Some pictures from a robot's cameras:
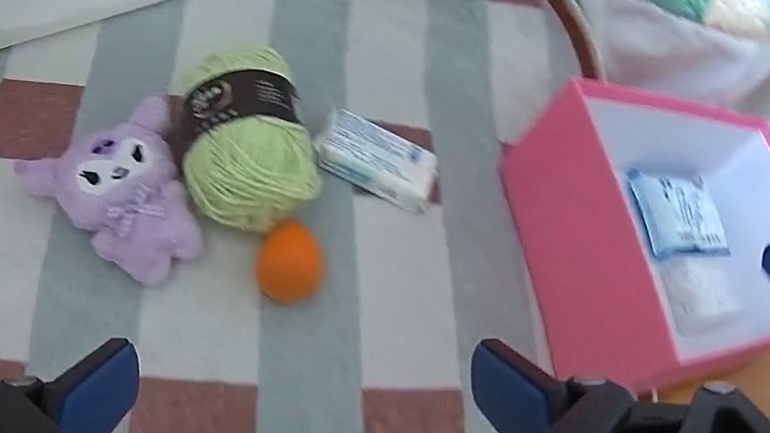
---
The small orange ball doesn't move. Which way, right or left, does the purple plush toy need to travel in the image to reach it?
Right
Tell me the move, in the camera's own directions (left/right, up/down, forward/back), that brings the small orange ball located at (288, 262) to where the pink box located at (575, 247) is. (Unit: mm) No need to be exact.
189 mm right, 5 mm up, 22 mm forward
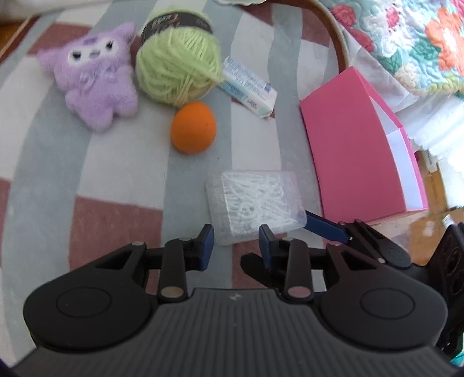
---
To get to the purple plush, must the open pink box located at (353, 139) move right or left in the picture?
Left
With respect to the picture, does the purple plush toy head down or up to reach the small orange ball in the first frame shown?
Down
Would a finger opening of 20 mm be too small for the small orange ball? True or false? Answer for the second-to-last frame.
True
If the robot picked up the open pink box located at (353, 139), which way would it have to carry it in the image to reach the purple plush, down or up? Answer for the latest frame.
Up
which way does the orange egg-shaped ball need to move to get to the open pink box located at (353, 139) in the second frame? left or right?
Right
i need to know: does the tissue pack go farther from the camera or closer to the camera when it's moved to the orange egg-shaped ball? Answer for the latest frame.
Closer
